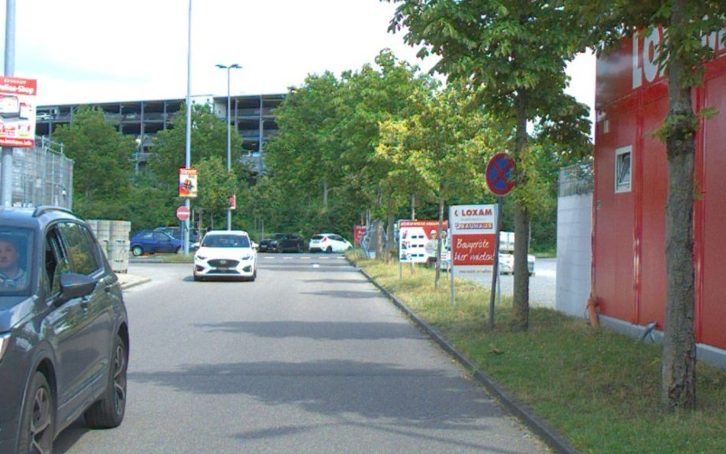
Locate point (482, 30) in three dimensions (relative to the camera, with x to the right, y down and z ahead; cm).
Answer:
(160, -250, 1694)

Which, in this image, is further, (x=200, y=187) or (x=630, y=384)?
(x=200, y=187)

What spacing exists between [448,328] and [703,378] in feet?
25.8

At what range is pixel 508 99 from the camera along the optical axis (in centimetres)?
1841

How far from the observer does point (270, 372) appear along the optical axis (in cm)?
1390

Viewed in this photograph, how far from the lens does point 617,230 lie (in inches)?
644

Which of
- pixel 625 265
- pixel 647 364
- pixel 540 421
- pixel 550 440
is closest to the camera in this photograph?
pixel 550 440

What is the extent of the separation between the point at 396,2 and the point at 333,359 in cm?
472

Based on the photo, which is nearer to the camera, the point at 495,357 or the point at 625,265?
the point at 495,357

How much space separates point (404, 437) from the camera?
965cm

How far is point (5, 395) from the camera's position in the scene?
7.08 metres

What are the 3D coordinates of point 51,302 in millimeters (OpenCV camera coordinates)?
(-1970, 455, 8075)

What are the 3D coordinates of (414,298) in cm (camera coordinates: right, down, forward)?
(102, 134, 2495)

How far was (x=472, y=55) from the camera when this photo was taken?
54.3 feet

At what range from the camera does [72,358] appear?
8159 millimetres

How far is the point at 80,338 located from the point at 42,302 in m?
0.73

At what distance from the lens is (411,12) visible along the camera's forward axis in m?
16.7

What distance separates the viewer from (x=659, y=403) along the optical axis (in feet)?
32.7

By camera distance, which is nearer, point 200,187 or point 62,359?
point 62,359

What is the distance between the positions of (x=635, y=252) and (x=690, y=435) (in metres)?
7.01

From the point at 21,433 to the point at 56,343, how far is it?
0.61m

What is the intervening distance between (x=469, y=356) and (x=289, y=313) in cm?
919

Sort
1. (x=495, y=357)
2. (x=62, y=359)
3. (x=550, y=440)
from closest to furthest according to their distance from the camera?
1. (x=62, y=359)
2. (x=550, y=440)
3. (x=495, y=357)
